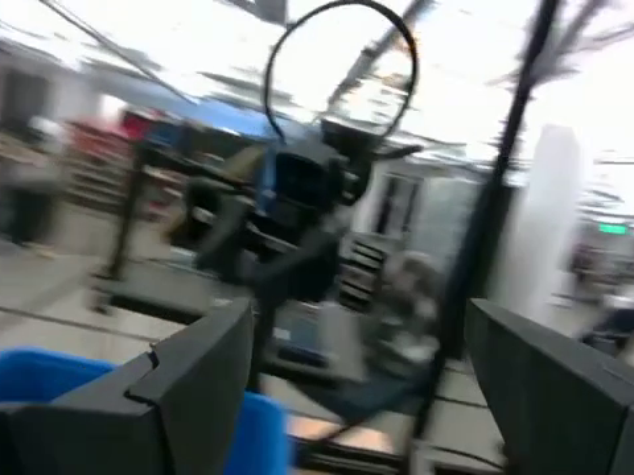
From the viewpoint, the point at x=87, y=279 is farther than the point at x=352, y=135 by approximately 270.5 cm.
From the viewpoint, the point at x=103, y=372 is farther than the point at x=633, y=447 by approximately 58.7 cm.
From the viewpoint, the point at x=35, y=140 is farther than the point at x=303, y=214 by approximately 362.6 cm.
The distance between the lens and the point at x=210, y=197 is 35.6 cm.
